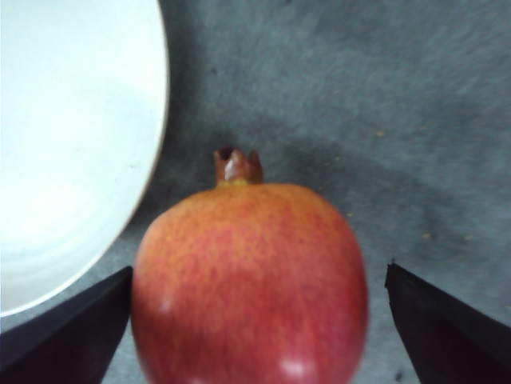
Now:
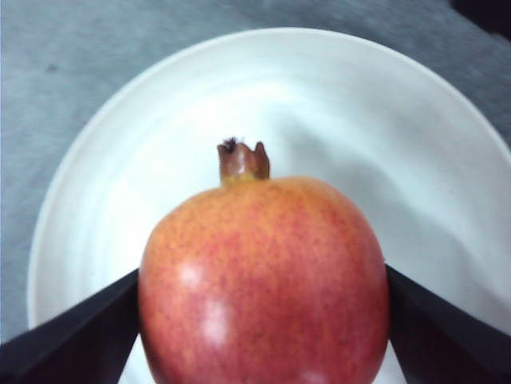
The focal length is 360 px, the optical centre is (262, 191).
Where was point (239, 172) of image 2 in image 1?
moved
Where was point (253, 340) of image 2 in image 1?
moved
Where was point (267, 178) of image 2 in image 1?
moved
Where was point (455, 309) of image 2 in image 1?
on the gripper
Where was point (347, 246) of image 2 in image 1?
moved
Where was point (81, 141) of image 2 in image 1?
out of view
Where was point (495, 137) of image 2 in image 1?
out of view
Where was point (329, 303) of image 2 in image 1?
moved
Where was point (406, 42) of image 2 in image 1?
out of view
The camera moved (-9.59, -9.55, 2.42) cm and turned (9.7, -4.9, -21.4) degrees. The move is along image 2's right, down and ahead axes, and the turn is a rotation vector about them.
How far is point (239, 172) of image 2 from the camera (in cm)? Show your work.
Same point in image 1: it moved, so can't triangulate
Depth ~ 10.8 cm
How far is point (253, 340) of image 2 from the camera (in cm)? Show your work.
Same point in image 1: it moved, so can't triangulate
Depth ~ 8.0 cm
